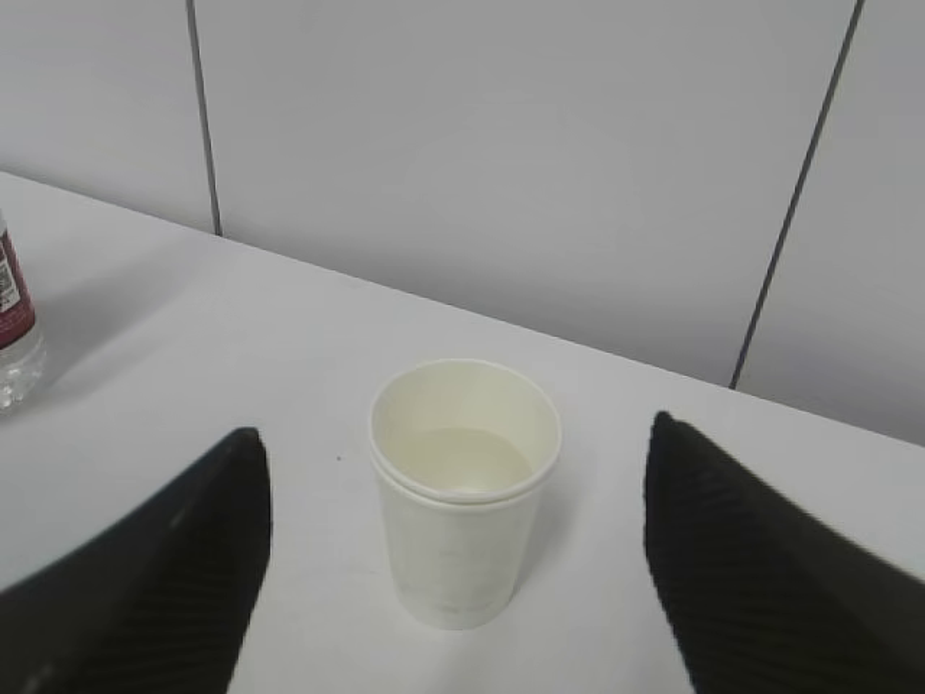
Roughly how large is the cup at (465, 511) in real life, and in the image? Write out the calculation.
Actual size: about 10.6 cm
Opposite edges: (465, 360), (465, 628)
Size in pixels = 628 - 360 = 268 px
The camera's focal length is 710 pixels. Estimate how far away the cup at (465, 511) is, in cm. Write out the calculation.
Distance = focal length * actual size / size in pixels = 710 * 10.6 / 268 = 28.1 cm
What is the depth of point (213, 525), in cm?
9.2
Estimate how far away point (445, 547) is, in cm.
25.3
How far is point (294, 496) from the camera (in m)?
0.342
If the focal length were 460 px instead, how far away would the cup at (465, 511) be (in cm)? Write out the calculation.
Distance = focal length * actual size / size in pixels = 460 * 10.6 / 268 = 18.2 cm
